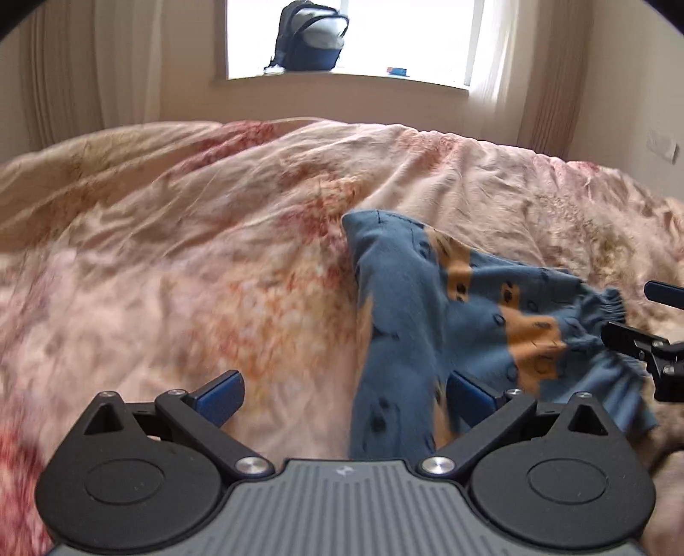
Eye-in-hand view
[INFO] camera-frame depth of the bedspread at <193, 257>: 237 millimetres.
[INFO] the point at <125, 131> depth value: 351 millimetres.
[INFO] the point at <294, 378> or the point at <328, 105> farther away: The point at <328, 105>.
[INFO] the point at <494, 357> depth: 159 millimetres.
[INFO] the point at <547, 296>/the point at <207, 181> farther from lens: The point at <207, 181>.
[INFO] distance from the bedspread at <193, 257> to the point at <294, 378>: 142 millimetres.
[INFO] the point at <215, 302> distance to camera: 199 millimetres.
